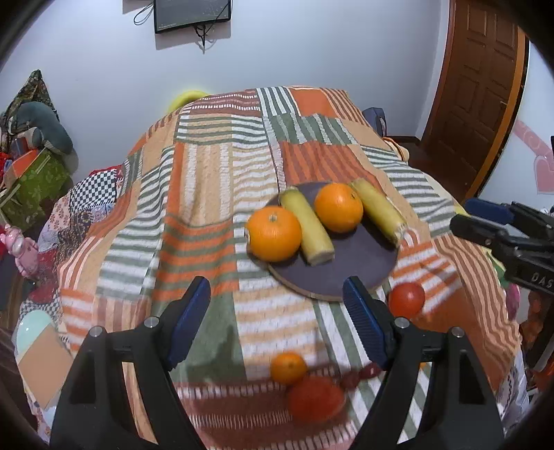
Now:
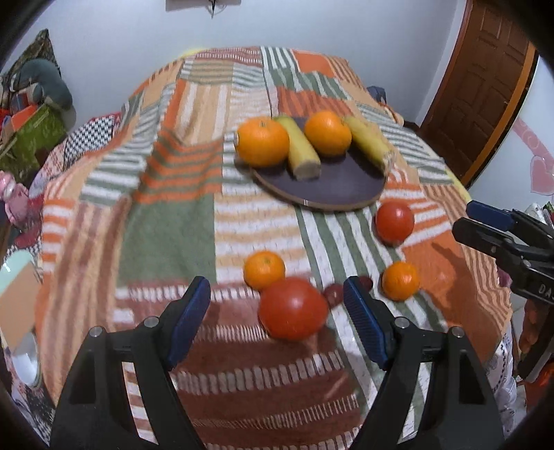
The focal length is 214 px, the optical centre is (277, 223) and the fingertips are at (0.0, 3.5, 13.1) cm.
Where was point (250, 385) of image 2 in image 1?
out of view
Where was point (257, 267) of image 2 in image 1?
[282, 370]
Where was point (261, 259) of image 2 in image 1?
[286, 364]
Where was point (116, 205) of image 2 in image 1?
[137, 306]
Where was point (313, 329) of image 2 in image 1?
[332, 413]
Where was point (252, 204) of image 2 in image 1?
[270, 300]
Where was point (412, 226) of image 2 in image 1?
[423, 302]
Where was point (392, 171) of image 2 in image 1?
[404, 236]
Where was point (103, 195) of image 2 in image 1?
[120, 289]
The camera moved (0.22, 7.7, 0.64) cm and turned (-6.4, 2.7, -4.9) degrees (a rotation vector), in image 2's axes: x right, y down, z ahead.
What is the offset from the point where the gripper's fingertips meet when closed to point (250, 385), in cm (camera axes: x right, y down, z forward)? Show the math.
In image 1: out of view, so can't triangulate
Depth by eye ≈ 11.3 cm
Right of the camera ≈ -1.9 cm
Down from the camera ≈ 11.0 cm
Offset = (right, down, depth) − fingertips = (-1.9, 11.0, 11.3) − (0.0, 3.5, 13.1) = (-1.9, 7.5, -1.8) cm
Between the fingers? no
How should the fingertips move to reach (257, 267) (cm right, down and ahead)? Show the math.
In image 1: (282, 370)
Lens distortion: too large to triangulate
Depth by eye ≈ 16.0 cm
Right of the camera = (x − centre x) × depth ÷ focal length = (257 − 277) × 16.0 ÷ 214 = -1.5 cm
Down from the camera = (y − centre y) × depth ÷ focal length = (267 − 223) × 16.0 ÷ 214 = 3.3 cm
Offset = (right, down, depth) − fingertips = (-1.5, 3.3, 16.0) − (0.0, 3.5, 13.1) = (-1.5, -0.2, 2.9) cm
Between the fingers? no
